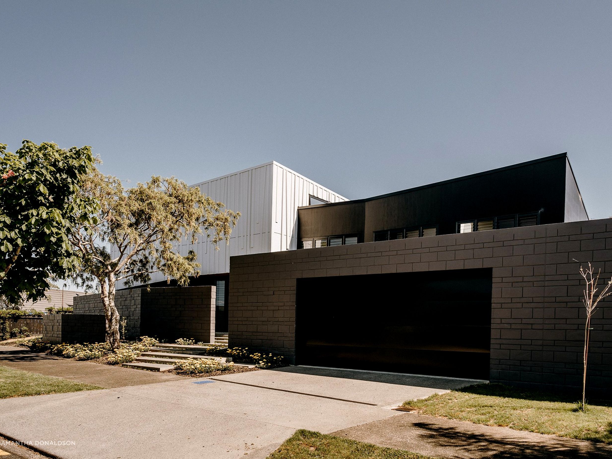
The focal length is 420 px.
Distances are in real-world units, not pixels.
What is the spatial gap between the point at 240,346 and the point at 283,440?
965 cm

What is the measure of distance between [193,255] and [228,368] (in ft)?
23.8

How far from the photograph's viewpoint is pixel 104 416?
24.1 ft

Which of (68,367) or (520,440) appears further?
(68,367)

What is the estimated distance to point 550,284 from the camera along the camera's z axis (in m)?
9.31

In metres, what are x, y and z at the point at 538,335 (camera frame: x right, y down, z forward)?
(5.21, 2.37, 9.35)

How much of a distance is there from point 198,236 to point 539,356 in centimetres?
1637

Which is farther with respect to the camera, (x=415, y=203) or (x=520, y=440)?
(x=415, y=203)

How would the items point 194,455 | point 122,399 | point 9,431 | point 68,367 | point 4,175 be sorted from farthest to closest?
point 68,367
point 4,175
point 122,399
point 9,431
point 194,455

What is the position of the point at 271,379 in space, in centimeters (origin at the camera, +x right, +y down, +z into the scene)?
(-91, 396, 1126)

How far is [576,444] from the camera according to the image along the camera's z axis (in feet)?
17.8

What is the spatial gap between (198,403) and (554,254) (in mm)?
8209

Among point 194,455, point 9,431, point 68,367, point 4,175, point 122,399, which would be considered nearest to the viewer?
point 194,455

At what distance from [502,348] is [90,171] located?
12.1 meters

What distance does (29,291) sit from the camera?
11.3 metres

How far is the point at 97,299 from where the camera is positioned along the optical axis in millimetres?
23399

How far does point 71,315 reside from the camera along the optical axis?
18.9 metres

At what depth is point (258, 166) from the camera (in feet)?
65.5

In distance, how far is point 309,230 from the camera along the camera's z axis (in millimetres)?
19925

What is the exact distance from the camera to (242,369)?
1296 cm

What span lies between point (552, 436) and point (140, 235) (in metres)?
15.6

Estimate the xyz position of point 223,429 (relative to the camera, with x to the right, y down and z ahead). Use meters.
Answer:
(-1.24, 3.03, 6.46)

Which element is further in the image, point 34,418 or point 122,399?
point 122,399
